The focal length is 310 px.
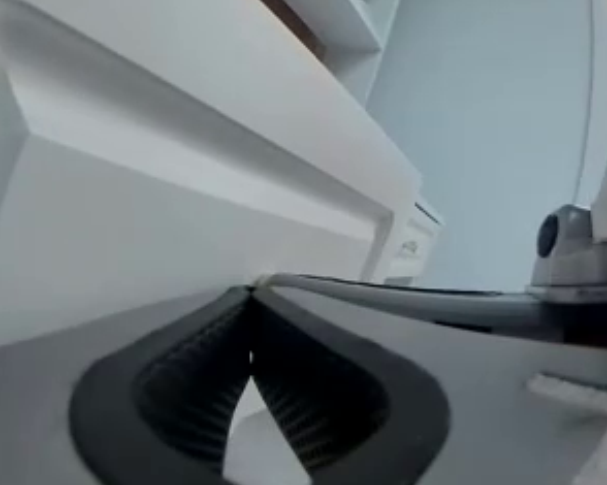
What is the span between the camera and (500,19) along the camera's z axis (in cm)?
101.8

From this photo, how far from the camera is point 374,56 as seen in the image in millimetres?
970

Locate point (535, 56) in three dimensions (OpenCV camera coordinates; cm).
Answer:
(95.8, -64.3, 97.0)

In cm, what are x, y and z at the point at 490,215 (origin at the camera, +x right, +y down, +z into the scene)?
(66.5, -6.3, 107.6)

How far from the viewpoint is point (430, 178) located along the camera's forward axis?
117.9 cm

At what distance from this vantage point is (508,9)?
99.8cm

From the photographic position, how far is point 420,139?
1.197 meters

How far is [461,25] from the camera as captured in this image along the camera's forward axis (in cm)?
110.0

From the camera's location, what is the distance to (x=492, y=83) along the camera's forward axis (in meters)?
1.058

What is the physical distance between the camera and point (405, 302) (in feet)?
0.325

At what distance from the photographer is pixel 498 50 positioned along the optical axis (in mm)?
1036
